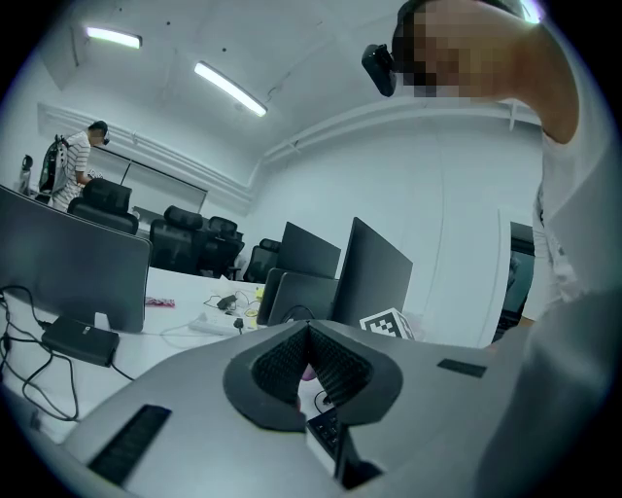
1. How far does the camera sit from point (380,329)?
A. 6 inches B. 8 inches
B
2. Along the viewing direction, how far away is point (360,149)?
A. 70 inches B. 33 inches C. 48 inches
A
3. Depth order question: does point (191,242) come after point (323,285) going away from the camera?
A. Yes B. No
A
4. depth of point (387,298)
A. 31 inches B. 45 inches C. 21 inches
C
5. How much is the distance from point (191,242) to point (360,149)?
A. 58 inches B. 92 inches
B
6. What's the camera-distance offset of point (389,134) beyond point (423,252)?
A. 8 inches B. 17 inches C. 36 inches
B
